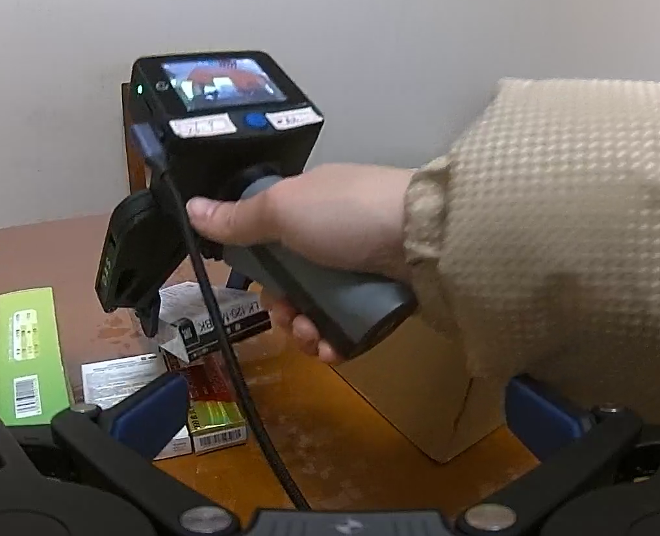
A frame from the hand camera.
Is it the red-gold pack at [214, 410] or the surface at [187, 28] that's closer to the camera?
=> the red-gold pack at [214, 410]
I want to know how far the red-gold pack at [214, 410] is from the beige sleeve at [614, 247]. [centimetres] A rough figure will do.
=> 29 centimetres
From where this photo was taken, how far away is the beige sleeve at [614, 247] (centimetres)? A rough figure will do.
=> 11 centimetres
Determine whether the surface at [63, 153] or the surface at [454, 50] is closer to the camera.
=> the surface at [63, 153]
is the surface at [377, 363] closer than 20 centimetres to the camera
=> no
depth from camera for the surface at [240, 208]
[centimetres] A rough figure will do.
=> 21 centimetres
